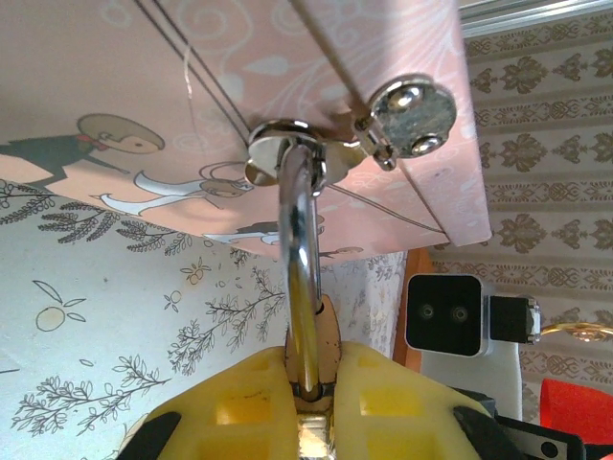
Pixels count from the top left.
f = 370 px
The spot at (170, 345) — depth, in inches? 6 in.
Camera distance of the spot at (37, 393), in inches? Depth: 5 in.
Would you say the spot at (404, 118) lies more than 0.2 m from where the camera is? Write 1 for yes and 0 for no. 0
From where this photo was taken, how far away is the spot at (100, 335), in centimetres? That's 13 cm.
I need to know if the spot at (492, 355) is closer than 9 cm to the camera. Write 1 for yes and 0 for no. 0
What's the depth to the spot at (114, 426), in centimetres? Close to 14 cm.
